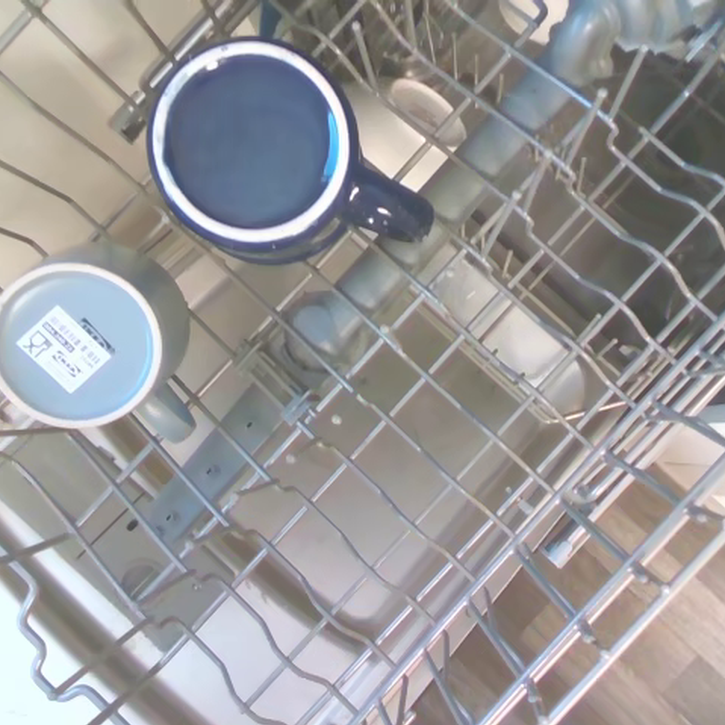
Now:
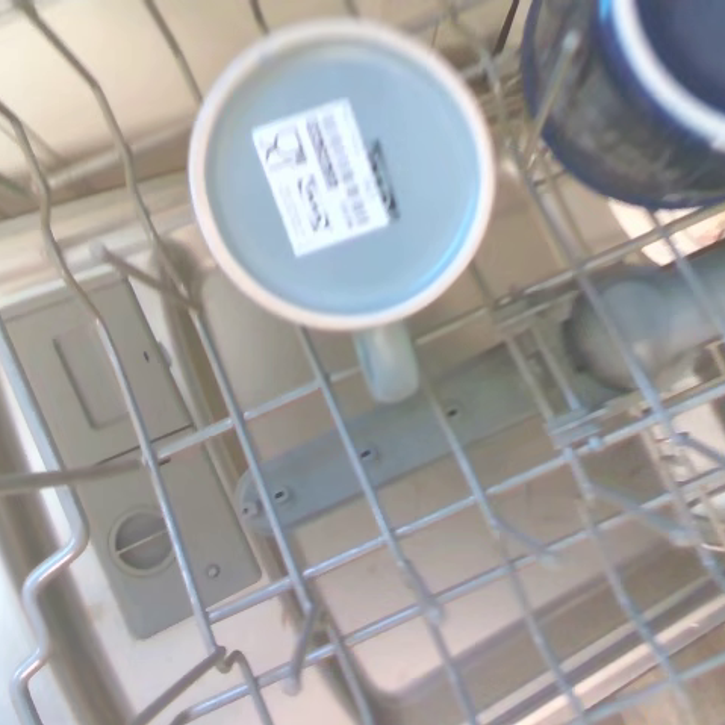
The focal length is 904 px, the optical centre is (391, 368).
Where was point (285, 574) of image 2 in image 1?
[251, 568]
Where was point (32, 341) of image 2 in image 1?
[9, 483]
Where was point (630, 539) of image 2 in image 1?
[508, 439]
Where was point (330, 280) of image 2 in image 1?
[94, 398]
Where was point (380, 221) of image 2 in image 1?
[106, 357]
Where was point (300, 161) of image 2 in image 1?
[49, 345]
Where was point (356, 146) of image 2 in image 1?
[74, 325]
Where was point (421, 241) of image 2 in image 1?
[132, 358]
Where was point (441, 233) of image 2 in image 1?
[140, 349]
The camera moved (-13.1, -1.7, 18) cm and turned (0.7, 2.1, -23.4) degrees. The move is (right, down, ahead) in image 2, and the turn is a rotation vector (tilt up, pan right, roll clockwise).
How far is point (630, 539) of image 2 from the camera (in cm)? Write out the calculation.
In image 1: (508, 439)
Lens distortion: small
With the camera's turn undone = (508, 439) rotated by (-0.7, -2.1, 23.4) degrees = (436, 483)
Disparity in x = 436 - 630 = -194 px
Pixels from centre = 436 - 391 = 45 px
Depth = (focal length · move right - pixels from centre · move ahead) / disparity = (904 · (-13.1) - 45 · 18) / (-194) = (-11842.4 - 810) / (-194) = -12652.4 / (-194) = 65.2 cm
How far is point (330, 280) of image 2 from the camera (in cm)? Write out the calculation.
In image 1: (94, 398)
Lens distortion: small
With the camera's turn undone = (94, 398) rotated by (-0.7, -2.1, 23.4) degrees = (68, 281)
Disparity in x = 68 - 330 = -262 px
Pixels from centre = 68 - 391 = -323 px
Depth = (focal length · move right - pixels from centre · move ahead) / disparity = (904 · (-13.1) - (-323) · 18) / (-262) = (-11842.4 - (-5814)) / (-262) = -6028.4 / (-262) = 23.0 cm
